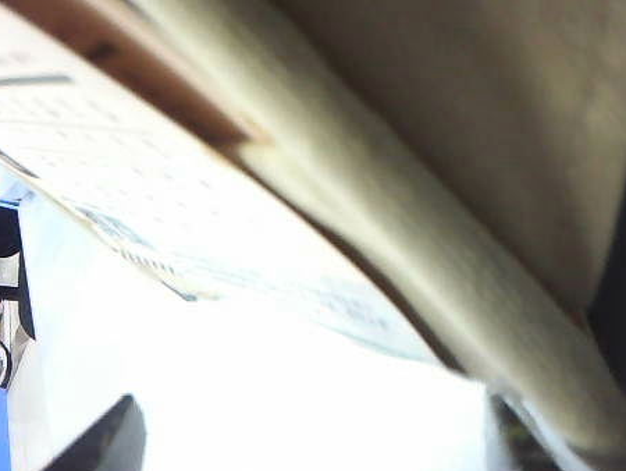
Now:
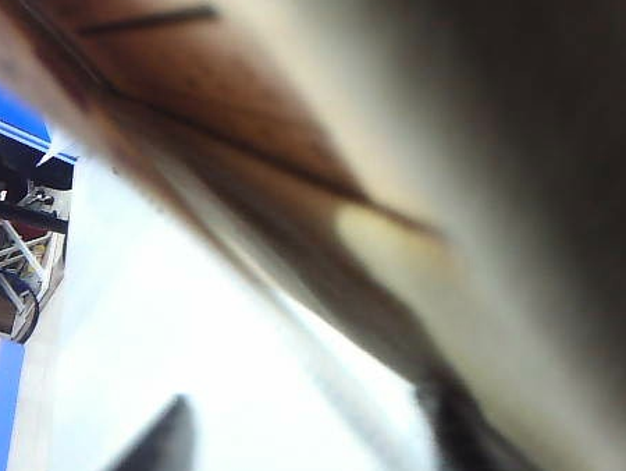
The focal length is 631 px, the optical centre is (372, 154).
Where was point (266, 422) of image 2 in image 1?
[263, 349]
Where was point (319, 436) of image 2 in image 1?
[303, 339]
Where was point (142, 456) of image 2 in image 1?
on the gripper
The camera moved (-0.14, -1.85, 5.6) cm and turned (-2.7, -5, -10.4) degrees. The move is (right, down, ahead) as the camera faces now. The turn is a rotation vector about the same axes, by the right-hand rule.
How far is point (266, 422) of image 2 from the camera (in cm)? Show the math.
In image 1: (263, 349)
Lens distortion: small
Without the rotation = (263, 349) rotated by (2.7, 5, 10.4) degrees = (290, 297)
Disparity in y = 297 - 422 = -125 px
Pixels from centre = 297 - 154 = 143 px
Depth = (focal length × move down - pixels from centre × move ahead) / disparity = (631 × (-1.85) - 143 × 5.6) / (-125) = (-1167.35 - 800.8) / (-125) = -1968.15 / (-125) = 15.7 cm
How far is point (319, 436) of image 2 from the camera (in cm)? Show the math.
In image 1: (303, 339)
Lens distortion: small
Without the rotation = (303, 339) rotated by (2.7, 5, 10.4) degrees = (330, 296)
Disparity in y = 296 - 436 = -140 px
Pixels from centre = 296 - 154 = 142 px
Depth = (focal length × move down - pixels from centre × move ahead) / disparity = (631 × (-1.85) - 142 × 5.6) / (-140) = (-1167.35 - 795.2) / (-140) = -1962.55 / (-140) = 14.0 cm
